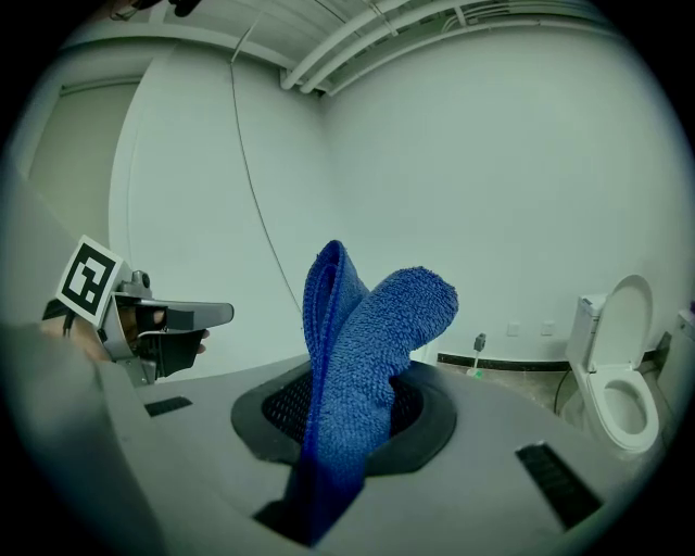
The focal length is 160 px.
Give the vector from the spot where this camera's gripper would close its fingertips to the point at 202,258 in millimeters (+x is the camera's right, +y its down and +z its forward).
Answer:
(-734, -133, 572)

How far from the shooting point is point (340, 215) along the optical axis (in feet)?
4.907

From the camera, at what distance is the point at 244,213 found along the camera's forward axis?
2.801 ft

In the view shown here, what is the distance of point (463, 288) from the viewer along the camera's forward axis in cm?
99.3

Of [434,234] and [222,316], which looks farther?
[434,234]

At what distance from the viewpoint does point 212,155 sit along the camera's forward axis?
68.2 centimetres

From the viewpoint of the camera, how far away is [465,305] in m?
1.001

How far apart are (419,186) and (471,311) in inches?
37.55

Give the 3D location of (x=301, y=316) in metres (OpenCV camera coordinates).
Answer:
(-0.327, 0.297, 1.123)

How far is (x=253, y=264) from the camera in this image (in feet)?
2.929

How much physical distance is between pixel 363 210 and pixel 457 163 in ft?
2.644

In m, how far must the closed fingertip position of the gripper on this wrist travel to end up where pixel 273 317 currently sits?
0.998

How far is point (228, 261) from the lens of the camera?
0.783 meters

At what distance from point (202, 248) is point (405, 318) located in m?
0.994

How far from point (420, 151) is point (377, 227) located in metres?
0.668

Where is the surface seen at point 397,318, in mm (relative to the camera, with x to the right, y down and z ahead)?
(24, 21, 76)

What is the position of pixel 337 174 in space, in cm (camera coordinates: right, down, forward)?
(-9.9, -96.3, 143.0)

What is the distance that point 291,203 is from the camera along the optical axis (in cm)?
110.0

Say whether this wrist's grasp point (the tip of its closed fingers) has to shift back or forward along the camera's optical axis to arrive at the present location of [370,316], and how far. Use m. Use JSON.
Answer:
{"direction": "back", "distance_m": 0.029}

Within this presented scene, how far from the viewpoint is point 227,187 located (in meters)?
0.769

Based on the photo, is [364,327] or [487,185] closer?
[364,327]

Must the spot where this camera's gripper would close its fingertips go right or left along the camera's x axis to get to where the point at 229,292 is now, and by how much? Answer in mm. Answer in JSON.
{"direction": "left", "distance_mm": 632}

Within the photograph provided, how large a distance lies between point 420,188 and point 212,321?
50.69 inches

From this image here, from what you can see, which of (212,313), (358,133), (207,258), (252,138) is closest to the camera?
(212,313)

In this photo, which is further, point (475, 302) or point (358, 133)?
point (358, 133)

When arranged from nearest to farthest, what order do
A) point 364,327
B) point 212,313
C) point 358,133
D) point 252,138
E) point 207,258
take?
point 364,327 → point 212,313 → point 207,258 → point 252,138 → point 358,133

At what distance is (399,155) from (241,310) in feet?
4.899
